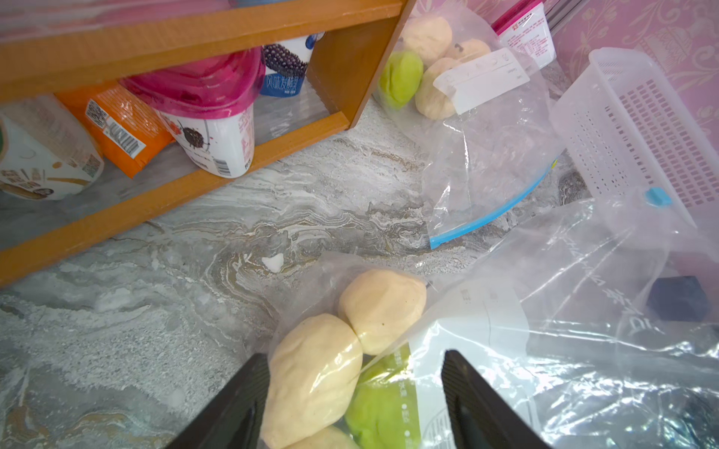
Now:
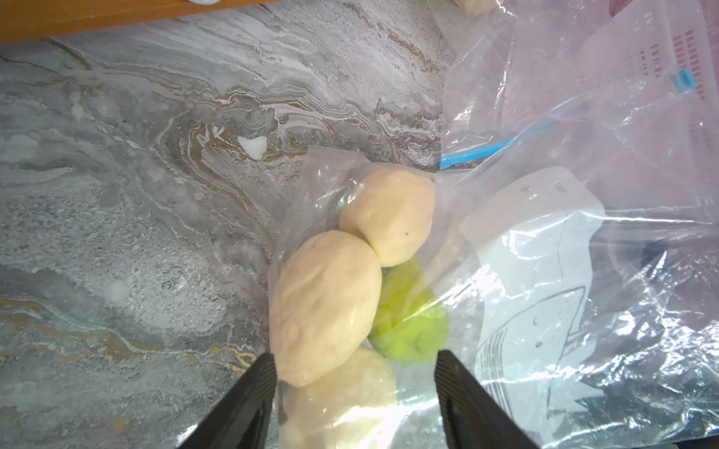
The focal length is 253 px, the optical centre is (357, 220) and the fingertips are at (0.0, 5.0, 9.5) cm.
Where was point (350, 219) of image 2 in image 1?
[342, 307]
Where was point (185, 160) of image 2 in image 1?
[225, 283]
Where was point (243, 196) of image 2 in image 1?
[267, 304]
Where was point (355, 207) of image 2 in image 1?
[346, 297]
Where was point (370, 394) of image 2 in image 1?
out of view
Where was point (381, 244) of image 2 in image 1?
[362, 330]
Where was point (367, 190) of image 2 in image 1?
[354, 283]
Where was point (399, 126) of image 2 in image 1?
[389, 220]
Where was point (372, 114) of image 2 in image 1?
[365, 216]
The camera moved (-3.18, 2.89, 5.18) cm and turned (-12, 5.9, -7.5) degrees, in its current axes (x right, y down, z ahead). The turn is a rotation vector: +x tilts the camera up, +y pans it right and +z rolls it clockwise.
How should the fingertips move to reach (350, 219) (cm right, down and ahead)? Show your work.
In image 1: (342, 307)
Lens distortion: small, but non-square pixels can throw off triangulation
Estimated depth ~ 18.0 cm
Right of the camera = (x - centre x) * depth / focal length = (350 - 357) * 18.0 / 253 = -0.5 cm
Down from the camera = (y - centre y) * depth / focal length = (219 - 220) * 18.0 / 253 = -0.1 cm
Offset = (right, down, depth) - fingertips = (-0.5, -0.1, 18.0) - (0.0, 5.0, 9.5) = (-0.5, -5.1, 8.5) cm
Between the fingers? no
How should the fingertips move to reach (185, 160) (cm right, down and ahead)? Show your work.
In image 1: (225, 283)
Lens distortion: small, but non-square pixels can throw off triangulation
Estimated depth ~ 17.9 cm
Right of the camera ~ -12.2 cm
Down from the camera ~ -4.0 cm
Offset = (right, down, depth) - fingertips = (-12.2, -4.0, 17.9) - (0.0, 5.0, 9.5) = (-12.2, -9.0, 8.4) cm
Between the fingers? no
